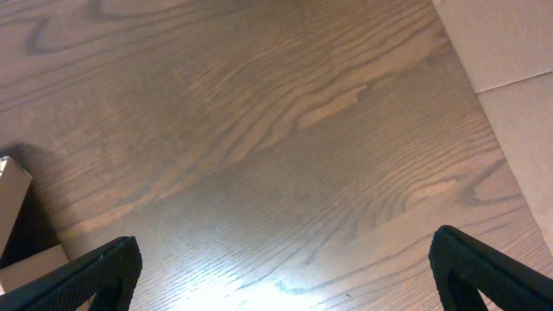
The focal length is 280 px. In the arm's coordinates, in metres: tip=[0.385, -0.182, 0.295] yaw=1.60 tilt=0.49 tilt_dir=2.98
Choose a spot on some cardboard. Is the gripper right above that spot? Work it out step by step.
Cardboard: at (499, 29)
Where the gripper would land: (252, 190)
Gap right in the image ≈ 0.319 m
Gap up in the image ≈ 0.217 m
Image right, in the arm's axes = (cos(yaw), sin(yaw)) = (cos(1.60), sin(1.60)) = (-0.029, 1.000)
Image up, in the arm's axes = (-sin(yaw), cos(yaw)) = (-1.000, -0.029)
Move = gap right × image right + gap up × image up = 0.319 × (-0.029, 1.000) + 0.217 × (-1.000, -0.029) = (-0.226, 0.313) m
Goal = tip + move = (0.385, -0.182) + (-0.226, 0.313) = (0.159, 0.131) m
Distance to move = √((-0.226)² + 0.313²) = 0.386 m
Lined up (within 0.02 m)? 0.386 ≥ 0.02, so no
